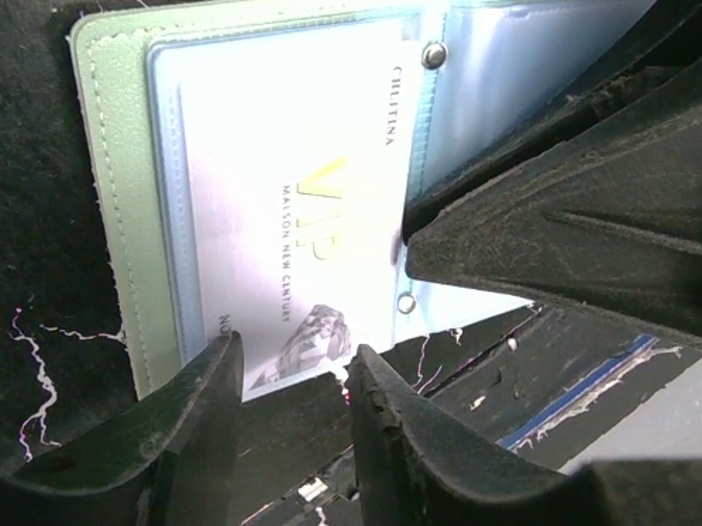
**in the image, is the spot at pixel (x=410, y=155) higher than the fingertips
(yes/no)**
Yes.

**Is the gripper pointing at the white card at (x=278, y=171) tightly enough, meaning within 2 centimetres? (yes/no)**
No.

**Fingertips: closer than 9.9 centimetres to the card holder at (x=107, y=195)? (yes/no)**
Yes.

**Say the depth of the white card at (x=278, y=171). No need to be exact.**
About 13 centimetres.

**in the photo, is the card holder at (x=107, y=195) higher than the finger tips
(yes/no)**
Yes.

